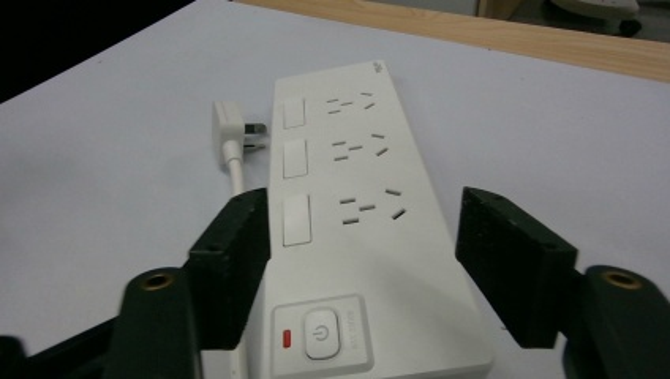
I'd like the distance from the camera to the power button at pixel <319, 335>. about 13.1 cm
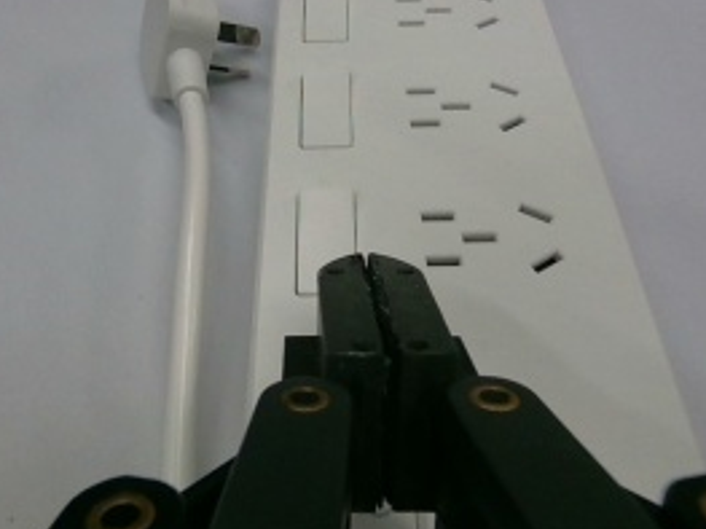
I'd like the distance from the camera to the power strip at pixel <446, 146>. about 15.2 cm
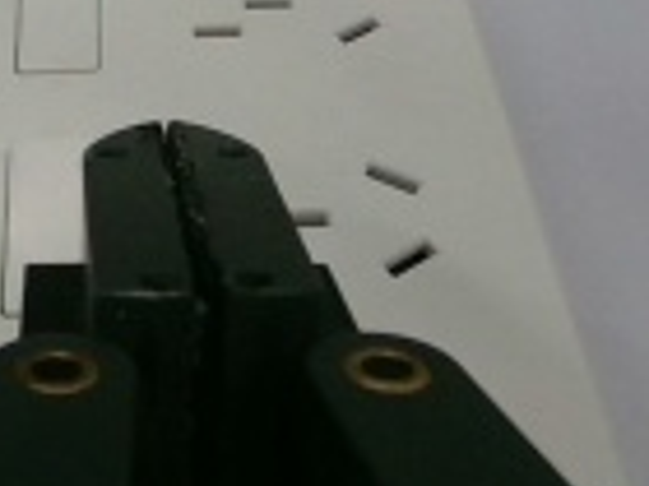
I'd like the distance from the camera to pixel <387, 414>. about 7.0 cm
